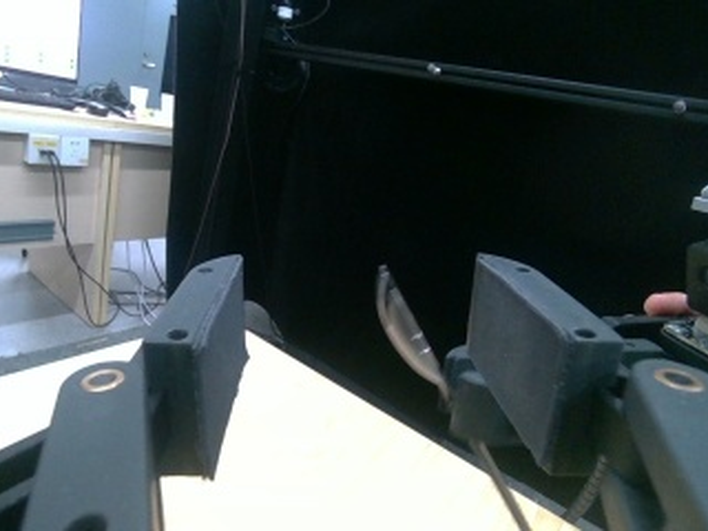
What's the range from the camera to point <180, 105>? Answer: 1.309 m
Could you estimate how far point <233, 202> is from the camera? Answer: 1.486 m
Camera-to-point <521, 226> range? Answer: 1.123 m
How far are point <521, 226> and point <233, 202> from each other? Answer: 0.846 m
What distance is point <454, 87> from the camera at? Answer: 1.154 m
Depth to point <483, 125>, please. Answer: 1.137 m
